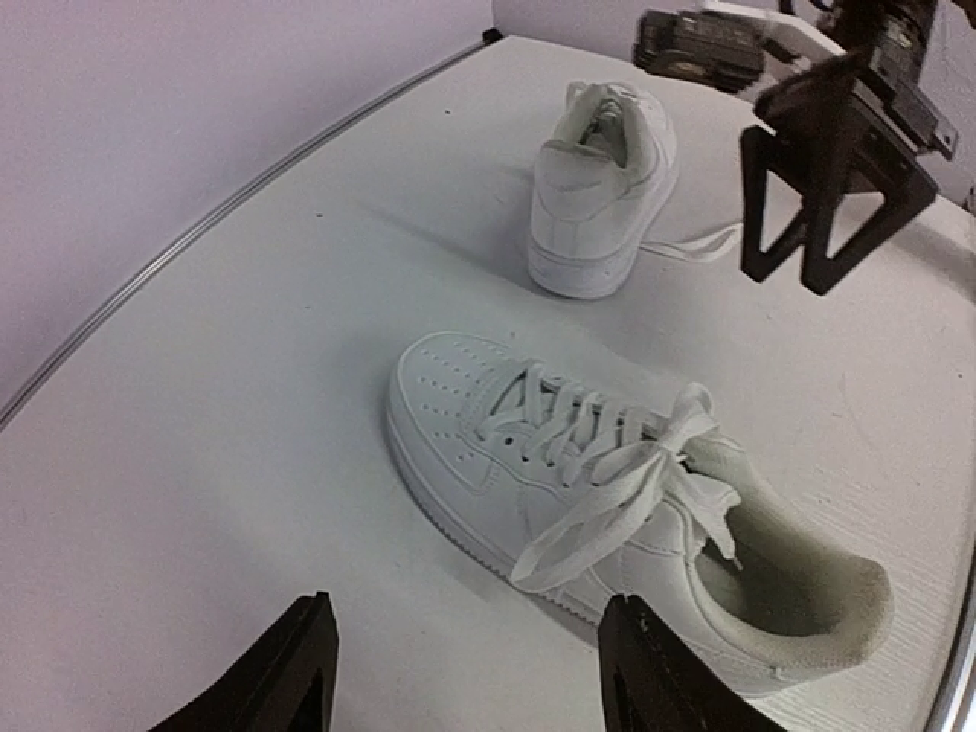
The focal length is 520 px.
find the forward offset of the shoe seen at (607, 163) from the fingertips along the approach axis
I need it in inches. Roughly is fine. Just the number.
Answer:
10
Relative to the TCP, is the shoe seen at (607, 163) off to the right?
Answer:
Yes
